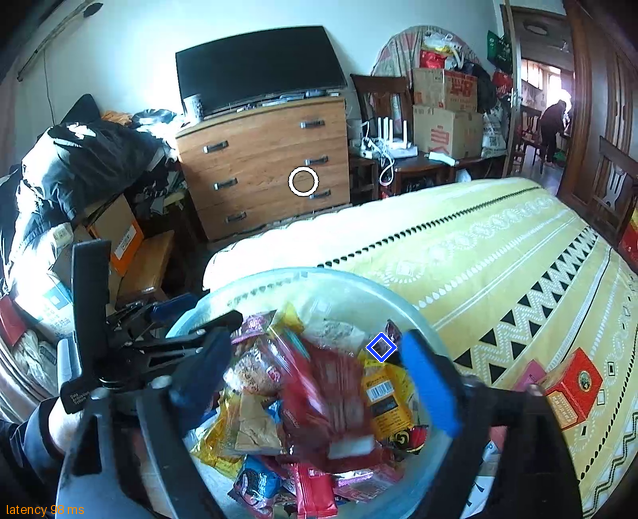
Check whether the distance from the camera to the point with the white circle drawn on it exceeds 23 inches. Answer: yes
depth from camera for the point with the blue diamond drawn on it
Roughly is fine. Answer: 11 inches
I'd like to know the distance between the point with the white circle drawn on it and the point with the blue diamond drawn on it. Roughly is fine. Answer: 39 inches
